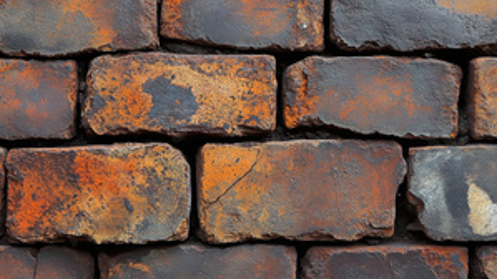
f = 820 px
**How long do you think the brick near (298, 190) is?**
21.5 cm

